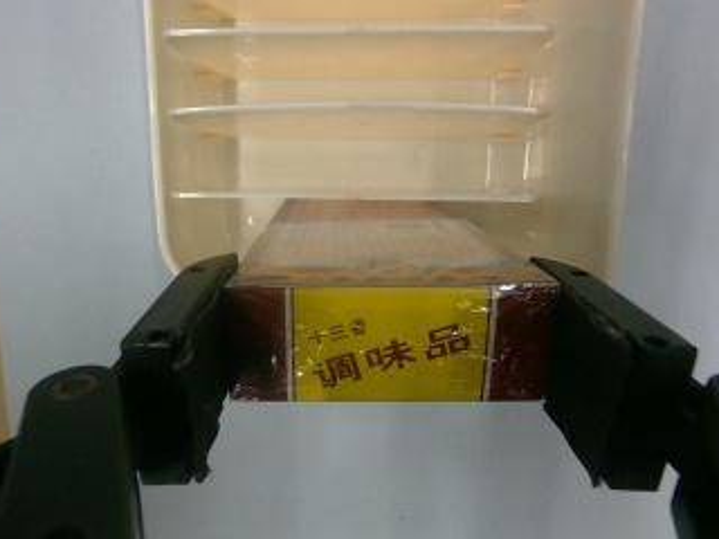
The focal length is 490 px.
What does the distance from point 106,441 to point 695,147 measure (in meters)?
0.247

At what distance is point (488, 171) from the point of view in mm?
219

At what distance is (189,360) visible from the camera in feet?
0.213

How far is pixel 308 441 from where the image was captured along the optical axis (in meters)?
0.248

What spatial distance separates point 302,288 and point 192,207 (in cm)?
13.5

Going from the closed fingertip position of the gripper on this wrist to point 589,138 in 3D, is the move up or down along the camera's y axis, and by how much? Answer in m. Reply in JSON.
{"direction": "up", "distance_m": 0.043}

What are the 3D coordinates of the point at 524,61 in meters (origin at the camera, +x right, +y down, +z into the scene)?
(0.062, -0.078, 0.185)

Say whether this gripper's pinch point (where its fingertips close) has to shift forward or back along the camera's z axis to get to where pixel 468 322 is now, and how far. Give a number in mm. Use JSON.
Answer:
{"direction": "back", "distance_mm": 38}

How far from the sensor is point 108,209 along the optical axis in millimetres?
225

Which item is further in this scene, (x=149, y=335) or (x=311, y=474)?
(x=311, y=474)

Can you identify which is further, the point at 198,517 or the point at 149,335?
the point at 198,517

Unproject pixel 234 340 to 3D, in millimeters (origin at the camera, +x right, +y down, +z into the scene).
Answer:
(-20, 11, 76)

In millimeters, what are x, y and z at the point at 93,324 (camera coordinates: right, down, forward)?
(-133, 28, 237)

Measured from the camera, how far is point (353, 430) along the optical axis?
246 millimetres

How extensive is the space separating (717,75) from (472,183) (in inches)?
4.24

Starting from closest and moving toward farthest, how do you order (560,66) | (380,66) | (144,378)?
(144,378) → (560,66) → (380,66)

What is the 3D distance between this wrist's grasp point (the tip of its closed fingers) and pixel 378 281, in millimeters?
38

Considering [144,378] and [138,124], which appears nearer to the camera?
[144,378]

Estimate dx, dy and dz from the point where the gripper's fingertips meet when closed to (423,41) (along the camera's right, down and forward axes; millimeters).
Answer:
(18, -80, 46)

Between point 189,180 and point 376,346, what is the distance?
0.140 metres

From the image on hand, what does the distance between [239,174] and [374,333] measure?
0.166 m

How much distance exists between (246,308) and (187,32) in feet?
0.390

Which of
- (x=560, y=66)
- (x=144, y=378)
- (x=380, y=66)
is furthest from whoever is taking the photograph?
(x=380, y=66)

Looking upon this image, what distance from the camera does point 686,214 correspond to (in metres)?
0.222

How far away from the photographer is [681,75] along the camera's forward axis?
0.211 metres

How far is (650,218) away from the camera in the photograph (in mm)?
222

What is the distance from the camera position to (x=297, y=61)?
0.184 metres
